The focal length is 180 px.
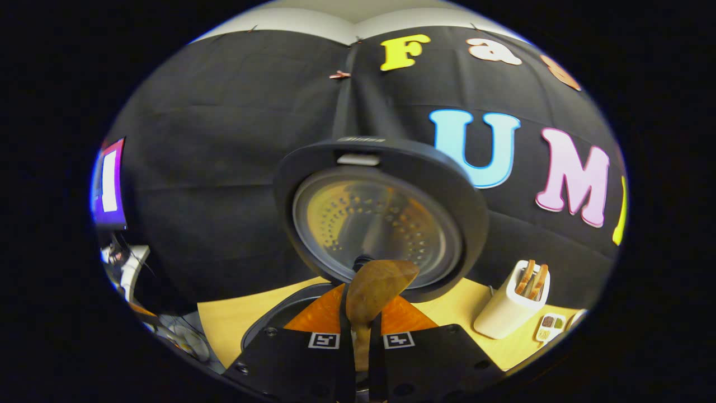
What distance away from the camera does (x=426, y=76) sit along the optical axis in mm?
506

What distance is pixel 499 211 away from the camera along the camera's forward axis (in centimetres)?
45.9

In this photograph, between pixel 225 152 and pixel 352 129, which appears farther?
pixel 352 129

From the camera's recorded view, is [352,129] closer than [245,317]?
No

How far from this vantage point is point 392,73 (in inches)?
24.10

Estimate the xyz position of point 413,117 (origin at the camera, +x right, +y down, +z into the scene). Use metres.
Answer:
(0.223, -0.409, 0.629)

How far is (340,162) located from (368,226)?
8.7 centimetres

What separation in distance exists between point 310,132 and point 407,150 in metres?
0.85

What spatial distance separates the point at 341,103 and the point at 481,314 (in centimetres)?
112.6

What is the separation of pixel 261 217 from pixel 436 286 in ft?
2.93

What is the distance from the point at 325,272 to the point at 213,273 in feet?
3.20

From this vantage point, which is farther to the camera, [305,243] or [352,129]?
[352,129]

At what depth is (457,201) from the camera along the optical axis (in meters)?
0.11

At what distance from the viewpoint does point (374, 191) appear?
5.89 inches

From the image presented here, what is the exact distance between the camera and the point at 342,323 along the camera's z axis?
0.257 feet

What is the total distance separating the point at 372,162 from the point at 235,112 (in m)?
0.87

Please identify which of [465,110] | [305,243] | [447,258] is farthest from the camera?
[465,110]

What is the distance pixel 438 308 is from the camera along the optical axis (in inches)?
14.87

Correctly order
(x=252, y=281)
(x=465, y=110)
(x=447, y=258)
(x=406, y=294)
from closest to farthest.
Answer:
1. (x=447, y=258)
2. (x=406, y=294)
3. (x=465, y=110)
4. (x=252, y=281)

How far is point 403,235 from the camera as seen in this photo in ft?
0.58

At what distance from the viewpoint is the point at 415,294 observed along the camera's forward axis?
7.63 inches

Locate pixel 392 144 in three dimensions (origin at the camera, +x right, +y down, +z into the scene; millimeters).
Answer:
(23, -48, 116)

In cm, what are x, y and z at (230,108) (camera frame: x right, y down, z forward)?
(-59.4, -50.8, 54.9)
